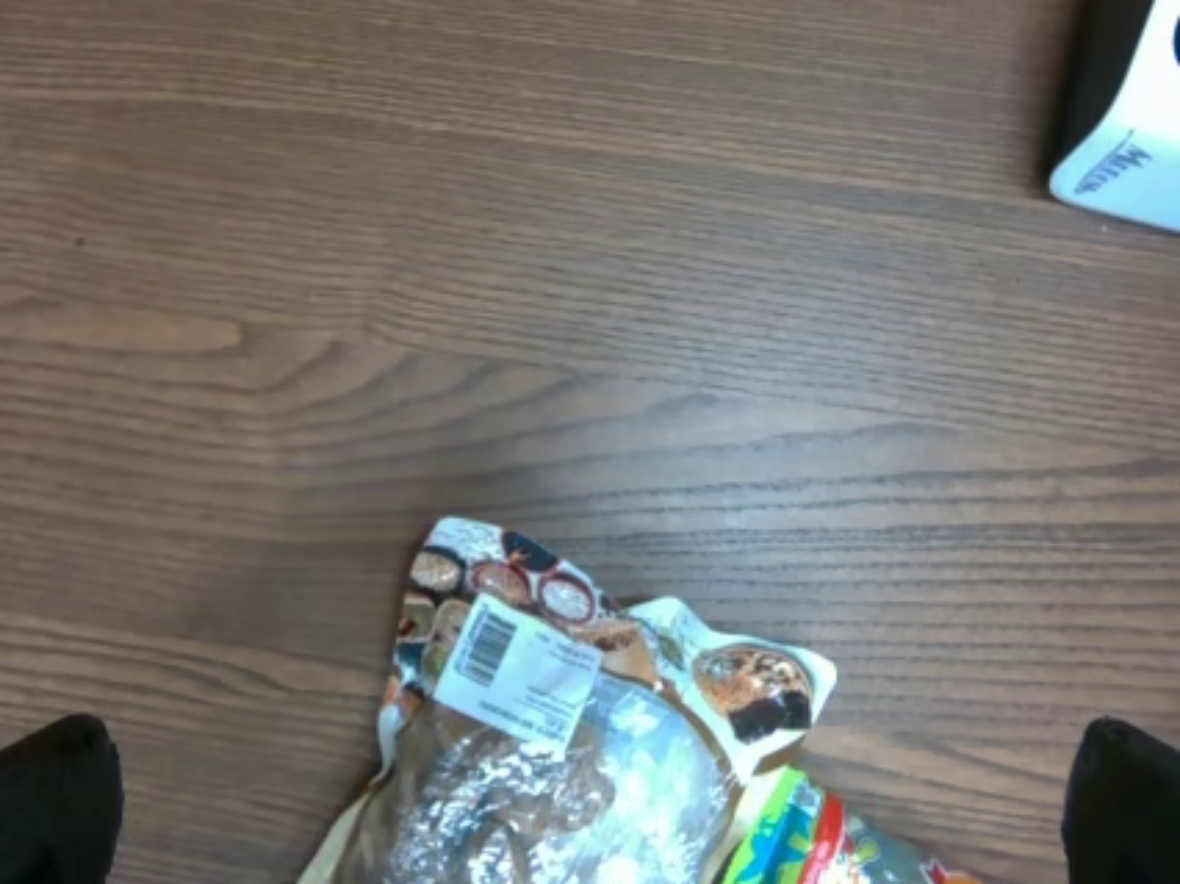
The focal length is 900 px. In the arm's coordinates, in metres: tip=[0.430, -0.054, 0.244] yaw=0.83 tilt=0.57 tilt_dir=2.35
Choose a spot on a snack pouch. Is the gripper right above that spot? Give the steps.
Snack pouch: pixel (596, 724)
Where the gripper would land: (558, 618)
Error right in the picture ≈ 0.013 m
Error up in the picture ≈ -0.034 m
Picture right, in the arm's axes = (cos(yaw), sin(yaw)) = (cos(0.83), sin(0.83)) = (0.675, 0.738)
Picture up, in the arm's axes = (-sin(yaw), cos(yaw)) = (-0.738, 0.675)
Move = error right × picture right + error up × picture up = 0.013 × (0.675, 0.738) + (-0.034) × (-0.738, 0.675) = (0.034, -0.013) m
Target = tip + move = (0.430, -0.054) + (0.034, -0.013) = (0.464, -0.067) m
Distance to move = √(0.034² + (-0.013)²) = 0.036 m
Lined up (within 0.02 m)? 0.036 ≥ 0.02, so no
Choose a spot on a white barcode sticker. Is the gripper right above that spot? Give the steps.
White barcode sticker: pixel (516, 680)
Where the gripper would land: (558, 618)
Error right in the picture ≈ -0.014 m
Error up in the picture ≈ -0.020 m
Picture right, in the arm's axes = (cos(yaw), sin(yaw)) = (cos(0.83), sin(0.83)) = (0.675, 0.738)
Picture up, in the arm's axes = (-sin(yaw), cos(yaw)) = (-0.738, 0.675)
Move = error right × picture right + error up × picture up = -0.014 × (0.675, 0.738) + (-0.020) × (-0.738, 0.675) = (0.005, -0.024) m
Target = tip + move = (0.430, -0.054) + (0.005, -0.024) = (0.435, -0.078) m
Distance to move = √(0.005² + (-0.024)²) = 0.025 m
Lined up (within 0.02 m)? 0.025 ≥ 0.02, so no
